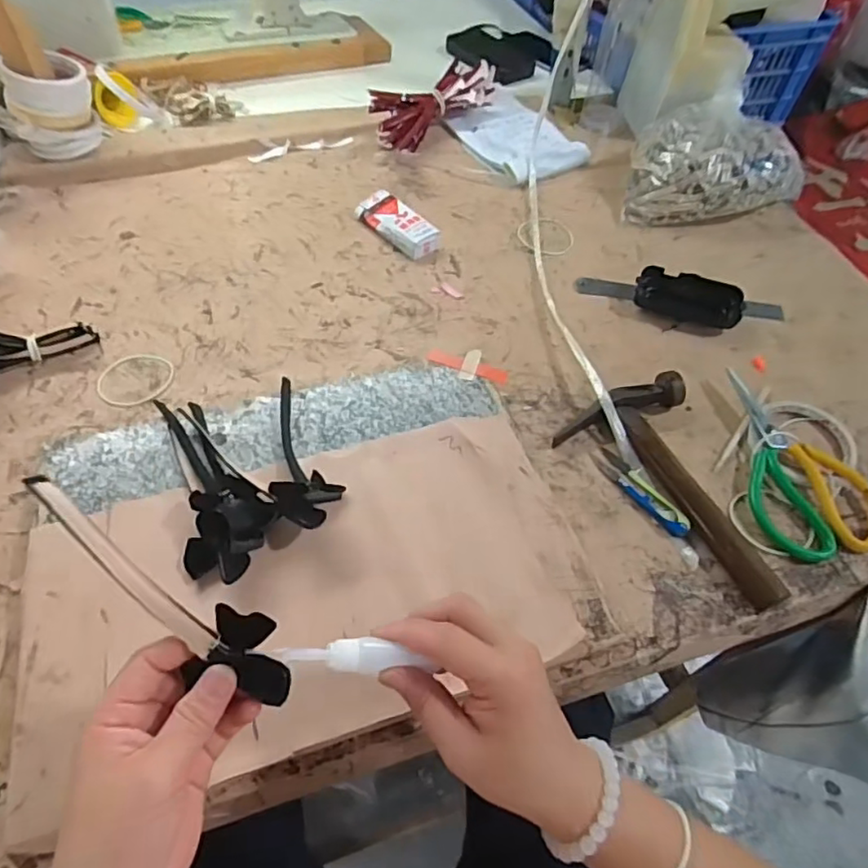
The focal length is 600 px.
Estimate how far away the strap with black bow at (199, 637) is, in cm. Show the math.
Endpoints: (23, 479), (270, 636)
True size ≈ 15.1 cm
Size in pixels = √((270 - 23)² + (636 - 479)²) = 293 px
Depth = focal length · true size / size in pixels = 600 · 15.1 / 293 = 30.9 cm
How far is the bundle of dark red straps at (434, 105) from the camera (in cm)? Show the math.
Endpoints: (369, 113), (495, 69)
True size ≈ 19.0 cm
Size in pixels = √((495 - 369)² + (113 - 69)²) = 133 px
Depth = focal length · true size / size in pixels = 600 · 19.0 / 133 = 85.7 cm
